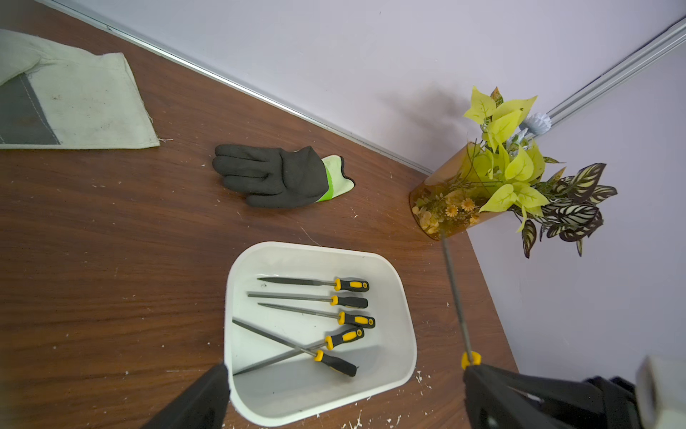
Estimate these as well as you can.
lateral move to align with the black glove seen at (282, 177): 9.7 centimeters to the left
the white storage box seen at (279, 394) horizontal side vs hand: left
vertical end effector jog to the white storage box seen at (279, 394) in wrist frame: 18.6 centimeters down
fingertip plane to the black glove seen at (282, 177): 31.7 centimeters
approach-axis distance from the fingertips to the white storage box seen at (279, 394): 10.3 centimeters
